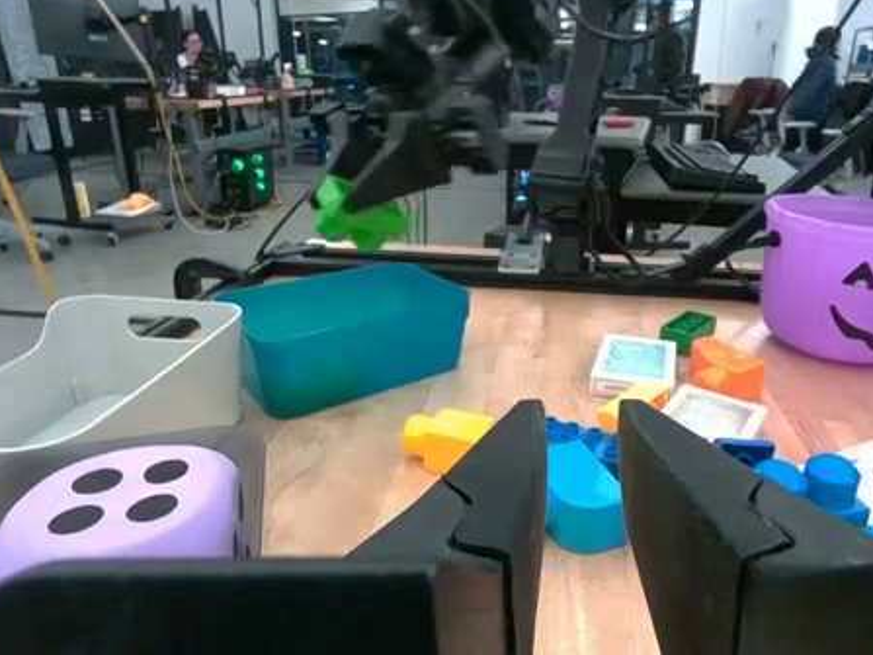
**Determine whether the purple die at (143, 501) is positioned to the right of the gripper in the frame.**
No.

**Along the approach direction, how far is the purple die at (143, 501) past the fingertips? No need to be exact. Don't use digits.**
Eleven centimetres.

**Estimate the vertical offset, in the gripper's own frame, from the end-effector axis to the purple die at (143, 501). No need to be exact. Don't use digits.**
Ten centimetres down.

